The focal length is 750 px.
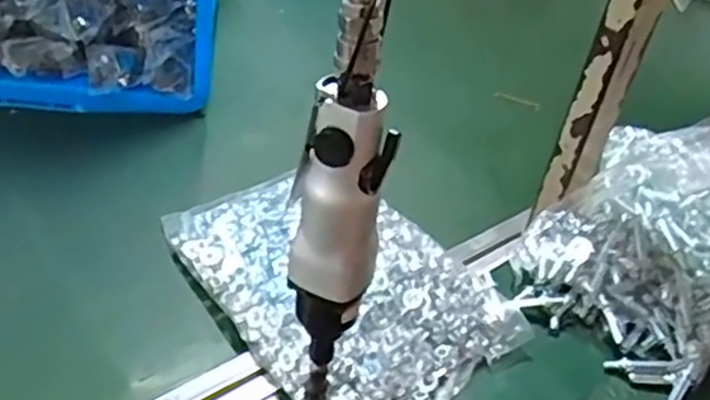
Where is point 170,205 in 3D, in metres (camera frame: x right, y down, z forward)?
(-0.171, 0.005, 0.690)

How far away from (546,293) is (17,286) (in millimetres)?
441

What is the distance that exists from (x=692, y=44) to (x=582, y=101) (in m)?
0.756

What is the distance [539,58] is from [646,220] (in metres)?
0.618

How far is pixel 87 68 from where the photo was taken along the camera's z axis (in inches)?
31.49

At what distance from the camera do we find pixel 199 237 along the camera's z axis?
2.120ft

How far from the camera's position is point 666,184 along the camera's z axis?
70.3cm

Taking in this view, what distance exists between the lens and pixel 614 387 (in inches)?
24.16

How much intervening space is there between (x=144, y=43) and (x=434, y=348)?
0.467 meters

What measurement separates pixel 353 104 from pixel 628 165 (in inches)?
16.70

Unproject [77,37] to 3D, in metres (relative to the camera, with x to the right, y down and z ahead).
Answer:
(-0.292, -0.171, 0.781)

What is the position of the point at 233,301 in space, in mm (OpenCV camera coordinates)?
(-98, 82, 602)

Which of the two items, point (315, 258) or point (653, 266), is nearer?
point (315, 258)

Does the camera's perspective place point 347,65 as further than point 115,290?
No

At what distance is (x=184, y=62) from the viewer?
2.630 ft

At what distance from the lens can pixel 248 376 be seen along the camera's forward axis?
568mm

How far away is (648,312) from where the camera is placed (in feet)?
2.082

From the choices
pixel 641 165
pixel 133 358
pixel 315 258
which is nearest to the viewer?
pixel 315 258

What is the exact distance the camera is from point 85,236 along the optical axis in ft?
2.129

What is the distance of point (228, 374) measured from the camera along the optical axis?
564mm

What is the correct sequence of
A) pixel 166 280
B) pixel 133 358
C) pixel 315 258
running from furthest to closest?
pixel 166 280
pixel 133 358
pixel 315 258

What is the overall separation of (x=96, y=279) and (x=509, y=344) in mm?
345
